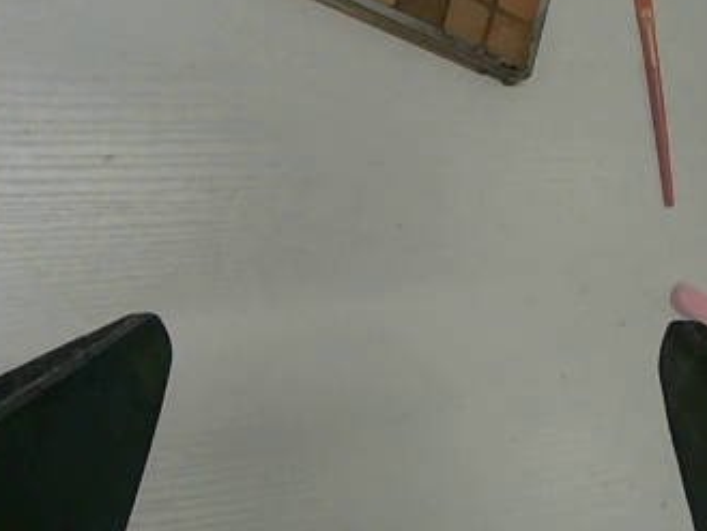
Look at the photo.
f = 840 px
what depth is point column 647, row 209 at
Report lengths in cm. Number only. 38.4
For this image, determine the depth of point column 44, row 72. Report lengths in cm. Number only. 29.8
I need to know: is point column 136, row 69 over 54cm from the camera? No
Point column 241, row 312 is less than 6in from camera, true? No
